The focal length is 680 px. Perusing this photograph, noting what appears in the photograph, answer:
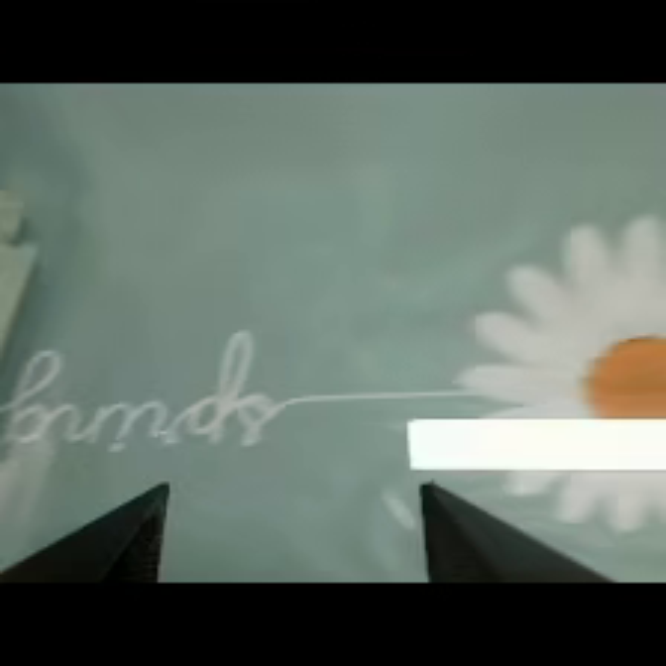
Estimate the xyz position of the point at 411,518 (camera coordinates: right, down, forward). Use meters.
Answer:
(0.047, 0.057, 0.261)

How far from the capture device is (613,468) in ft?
0.822

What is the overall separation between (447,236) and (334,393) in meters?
0.065

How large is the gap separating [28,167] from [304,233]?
3.42 inches

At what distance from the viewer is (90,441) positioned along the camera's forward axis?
0.809ft

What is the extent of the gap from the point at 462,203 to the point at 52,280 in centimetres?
13.5

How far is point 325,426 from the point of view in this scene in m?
0.245

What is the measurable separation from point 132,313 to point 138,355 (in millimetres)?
15

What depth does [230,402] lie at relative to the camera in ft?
0.794

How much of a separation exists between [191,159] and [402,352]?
3.70 inches

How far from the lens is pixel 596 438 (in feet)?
0.808

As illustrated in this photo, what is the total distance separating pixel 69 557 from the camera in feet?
0.462

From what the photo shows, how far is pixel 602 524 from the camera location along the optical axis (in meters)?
0.259

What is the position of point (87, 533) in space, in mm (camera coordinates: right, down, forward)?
(-46, 37, 155)

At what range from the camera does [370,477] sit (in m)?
0.252

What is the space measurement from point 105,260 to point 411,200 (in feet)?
0.328

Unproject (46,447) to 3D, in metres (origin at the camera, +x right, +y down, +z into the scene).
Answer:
(-0.088, 0.028, 0.248)

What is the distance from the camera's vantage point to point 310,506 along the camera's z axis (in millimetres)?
258
